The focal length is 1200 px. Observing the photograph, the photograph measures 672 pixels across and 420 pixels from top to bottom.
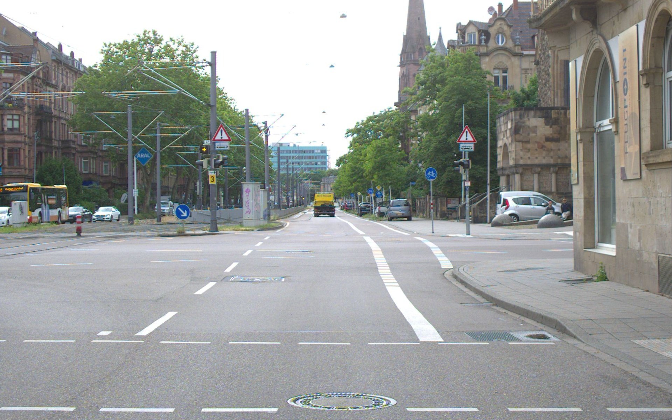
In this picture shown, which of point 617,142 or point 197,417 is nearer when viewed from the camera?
point 197,417

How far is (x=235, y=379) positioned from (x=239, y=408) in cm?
124

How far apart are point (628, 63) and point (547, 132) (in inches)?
2137

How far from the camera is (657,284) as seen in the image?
55.8 feet

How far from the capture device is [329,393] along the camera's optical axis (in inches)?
361

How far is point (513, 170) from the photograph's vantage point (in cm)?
7699

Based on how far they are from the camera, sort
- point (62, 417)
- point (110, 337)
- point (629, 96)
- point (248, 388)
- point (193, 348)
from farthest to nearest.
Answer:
point (629, 96) → point (110, 337) → point (193, 348) → point (248, 388) → point (62, 417)

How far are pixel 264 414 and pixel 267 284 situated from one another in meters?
13.5

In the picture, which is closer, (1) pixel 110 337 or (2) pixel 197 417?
(2) pixel 197 417

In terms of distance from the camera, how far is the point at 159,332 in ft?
43.8

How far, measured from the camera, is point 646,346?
1194 cm

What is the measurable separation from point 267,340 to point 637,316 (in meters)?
4.49

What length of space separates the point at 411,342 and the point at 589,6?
909 cm

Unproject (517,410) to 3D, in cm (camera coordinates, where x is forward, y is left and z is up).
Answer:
(841, -129, -143)

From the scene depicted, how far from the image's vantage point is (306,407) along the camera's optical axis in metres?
8.53

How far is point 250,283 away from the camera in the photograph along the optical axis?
852 inches

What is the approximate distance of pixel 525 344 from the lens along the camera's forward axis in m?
12.4

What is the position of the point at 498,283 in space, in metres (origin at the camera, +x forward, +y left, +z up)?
(21.11, -2.90, -1.36)

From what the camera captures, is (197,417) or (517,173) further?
(517,173)

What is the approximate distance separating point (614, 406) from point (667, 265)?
8.34 meters

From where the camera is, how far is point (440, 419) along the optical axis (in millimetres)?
7974

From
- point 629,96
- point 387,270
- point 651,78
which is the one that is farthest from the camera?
point 387,270

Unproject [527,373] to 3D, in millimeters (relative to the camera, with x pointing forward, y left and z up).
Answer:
(10232, -1657, -1422)
